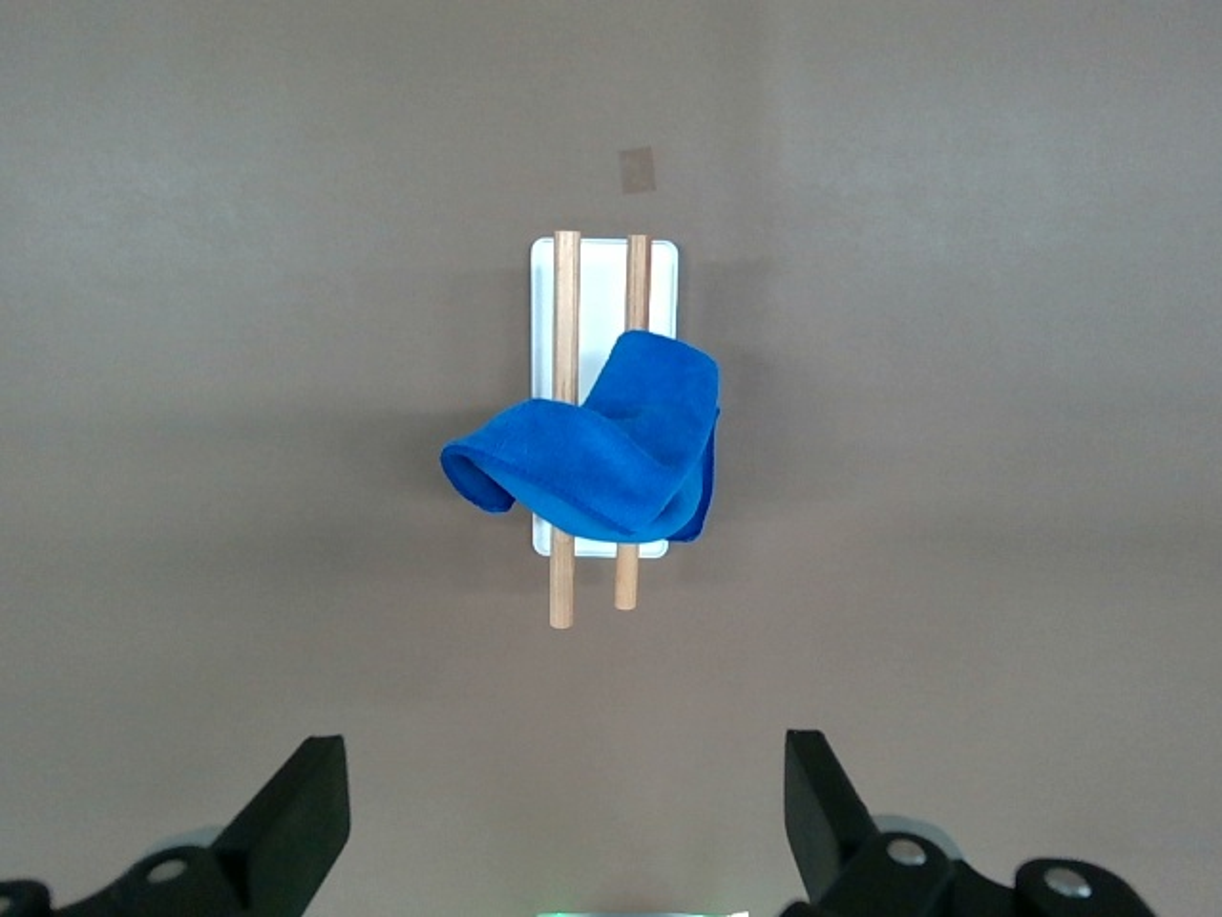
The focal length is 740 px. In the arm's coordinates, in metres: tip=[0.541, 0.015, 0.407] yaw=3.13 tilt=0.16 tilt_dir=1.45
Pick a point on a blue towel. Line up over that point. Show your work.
Blue towel: pixel (617, 469)
Spot straight below the gripper: (603, 477)
Offset right in the image ≈ 0.007 m
Offset up in the image ≈ 0.004 m
Image right, in the arm's axes = (cos(yaw), sin(yaw)) = (cos(3.13), sin(3.13)) = (-1.000, 0.012)
Image up, in the arm's axes = (-sin(yaw), cos(yaw)) = (-0.012, -1.000)
Move = offset right × image right + offset up × image up = 0.007 × (-1.000, 0.012) + 0.004 × (-0.012, -1.000) = (-0.007, -0.004) m
Goal = tip + move = (0.541, 0.015) + (-0.007, -0.004) = (0.534, 0.011) m
Length of the move = √((-0.007)² + (-0.004)²) = 0.008 m
Lined up already (within 0.02 m)? 0.008 < 0.02, so yes
